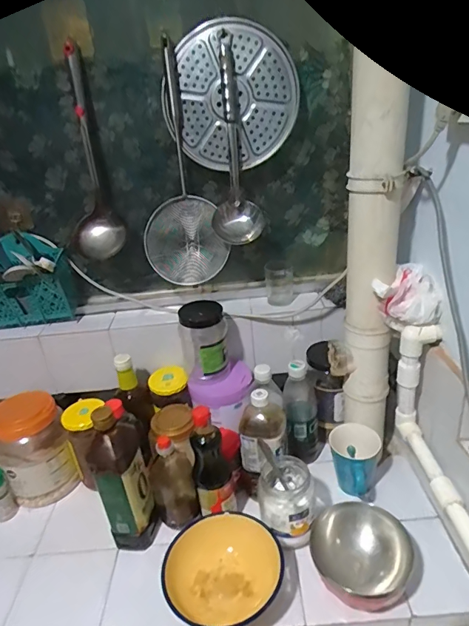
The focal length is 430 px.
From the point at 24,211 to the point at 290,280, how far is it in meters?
0.576

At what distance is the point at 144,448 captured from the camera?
824 mm

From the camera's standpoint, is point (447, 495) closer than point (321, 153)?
Yes

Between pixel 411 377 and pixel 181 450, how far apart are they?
43.3 cm

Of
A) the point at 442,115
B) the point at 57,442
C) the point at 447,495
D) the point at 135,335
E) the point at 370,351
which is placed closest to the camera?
the point at 442,115

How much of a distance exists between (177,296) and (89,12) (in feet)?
1.779

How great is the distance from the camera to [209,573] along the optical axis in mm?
677

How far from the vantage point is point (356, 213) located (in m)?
0.661

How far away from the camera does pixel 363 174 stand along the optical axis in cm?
62.8

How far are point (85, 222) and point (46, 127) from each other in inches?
7.55

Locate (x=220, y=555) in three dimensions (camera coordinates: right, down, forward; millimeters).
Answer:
(-23, 388, 686)

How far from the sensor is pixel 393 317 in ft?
2.267

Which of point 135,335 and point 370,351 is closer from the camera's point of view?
point 370,351

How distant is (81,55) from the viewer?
757 mm

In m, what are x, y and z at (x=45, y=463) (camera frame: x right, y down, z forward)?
(-0.364, 0.290, 0.826)

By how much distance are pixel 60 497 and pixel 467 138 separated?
93.5cm

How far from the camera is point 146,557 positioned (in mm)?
739

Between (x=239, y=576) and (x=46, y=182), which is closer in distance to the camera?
(x=239, y=576)

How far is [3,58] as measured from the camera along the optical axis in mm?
774

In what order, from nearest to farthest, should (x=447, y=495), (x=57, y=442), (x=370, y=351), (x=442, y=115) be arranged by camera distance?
1. (x=442, y=115)
2. (x=447, y=495)
3. (x=370, y=351)
4. (x=57, y=442)

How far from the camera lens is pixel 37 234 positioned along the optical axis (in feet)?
2.977

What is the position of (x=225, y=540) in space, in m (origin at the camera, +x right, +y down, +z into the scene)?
(-0.015, 0.367, 0.691)

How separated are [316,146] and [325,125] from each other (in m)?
0.040
